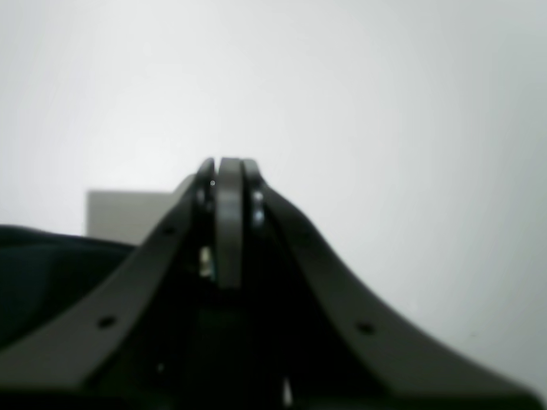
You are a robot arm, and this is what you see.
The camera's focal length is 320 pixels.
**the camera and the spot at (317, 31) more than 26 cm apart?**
no

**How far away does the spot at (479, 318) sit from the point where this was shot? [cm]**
about 22.4 cm

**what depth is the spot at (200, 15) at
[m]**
about 0.147 m

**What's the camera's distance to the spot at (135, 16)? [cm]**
about 13.7 cm

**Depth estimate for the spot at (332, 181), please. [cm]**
about 17.7 cm

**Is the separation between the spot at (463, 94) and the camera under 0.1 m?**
no

